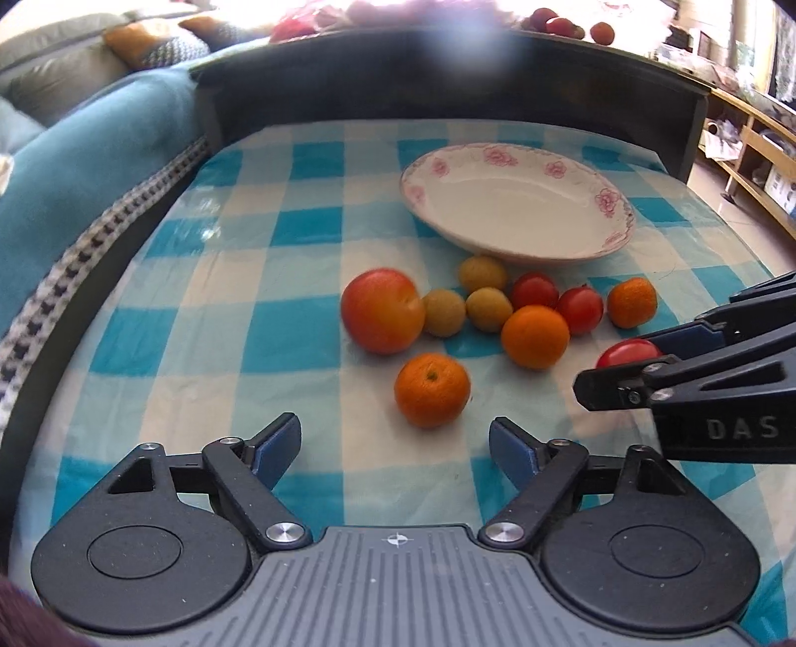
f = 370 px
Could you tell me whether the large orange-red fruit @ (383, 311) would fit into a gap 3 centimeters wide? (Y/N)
N
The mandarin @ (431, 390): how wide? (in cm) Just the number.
3.4
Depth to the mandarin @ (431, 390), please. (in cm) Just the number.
15.6
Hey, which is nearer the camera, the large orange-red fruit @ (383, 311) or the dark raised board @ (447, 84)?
large orange-red fruit
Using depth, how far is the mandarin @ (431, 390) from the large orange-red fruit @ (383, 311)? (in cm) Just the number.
4.5
